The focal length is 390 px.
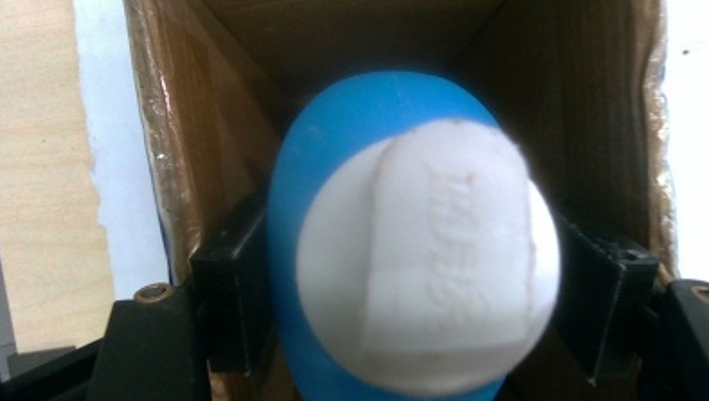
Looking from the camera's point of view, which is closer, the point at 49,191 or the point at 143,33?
the point at 143,33

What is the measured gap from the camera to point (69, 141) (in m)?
0.256

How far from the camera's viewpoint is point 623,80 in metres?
0.078

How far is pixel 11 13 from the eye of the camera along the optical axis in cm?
25.4

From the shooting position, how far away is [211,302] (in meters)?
0.068

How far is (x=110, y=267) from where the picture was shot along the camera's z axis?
10.01 inches

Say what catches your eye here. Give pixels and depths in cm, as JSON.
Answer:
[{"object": "brown box walls", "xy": [177, 166], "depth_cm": 7.9}]

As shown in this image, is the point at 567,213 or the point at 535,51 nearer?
the point at 567,213

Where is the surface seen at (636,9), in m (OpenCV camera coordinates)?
(0.055, -0.037, 0.074)

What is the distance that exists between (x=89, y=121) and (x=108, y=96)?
2.0cm

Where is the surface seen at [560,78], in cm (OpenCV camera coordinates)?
(5.3, -3.1, 9.8)

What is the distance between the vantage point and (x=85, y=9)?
0.244m

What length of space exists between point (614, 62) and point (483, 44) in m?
0.065

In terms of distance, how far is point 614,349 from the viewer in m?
0.068

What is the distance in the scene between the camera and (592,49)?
3.37 inches

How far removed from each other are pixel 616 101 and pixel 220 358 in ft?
0.309

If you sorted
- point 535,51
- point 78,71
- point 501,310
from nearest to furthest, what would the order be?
point 501,310 < point 535,51 < point 78,71

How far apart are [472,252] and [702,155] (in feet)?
0.875
